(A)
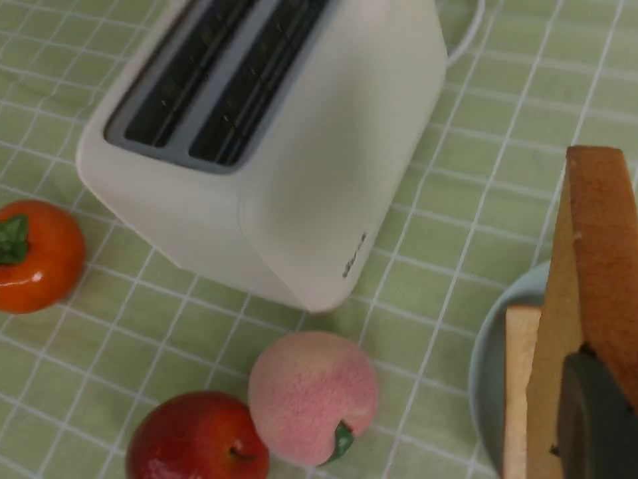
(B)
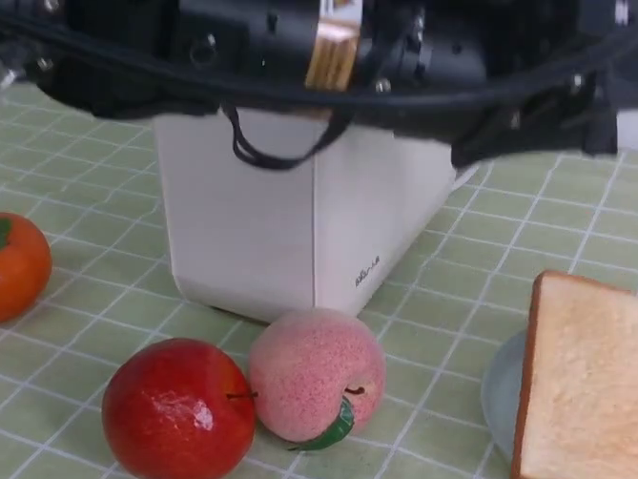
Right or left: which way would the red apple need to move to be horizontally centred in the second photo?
right
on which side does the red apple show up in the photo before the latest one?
left
